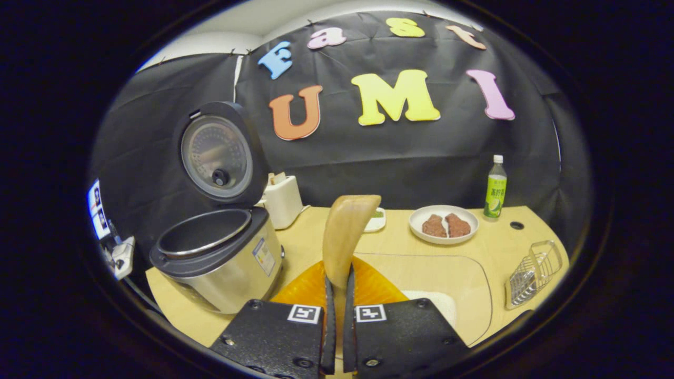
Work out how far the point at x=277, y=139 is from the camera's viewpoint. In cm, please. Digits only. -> 81.0
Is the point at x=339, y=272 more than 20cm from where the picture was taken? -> no
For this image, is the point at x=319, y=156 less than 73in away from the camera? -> yes
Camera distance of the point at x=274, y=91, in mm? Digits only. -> 744
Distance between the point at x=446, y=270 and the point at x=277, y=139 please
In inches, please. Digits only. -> 36.1
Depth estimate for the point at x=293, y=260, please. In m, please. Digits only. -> 0.373
